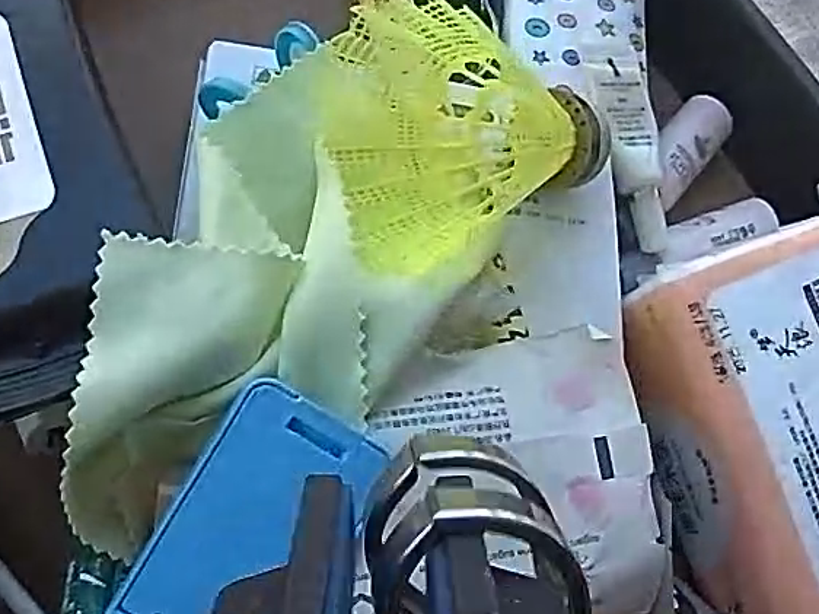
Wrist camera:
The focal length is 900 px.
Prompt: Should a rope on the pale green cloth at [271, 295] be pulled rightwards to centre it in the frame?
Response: Yes.

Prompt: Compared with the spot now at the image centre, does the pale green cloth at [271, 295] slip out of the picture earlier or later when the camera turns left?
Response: Later.

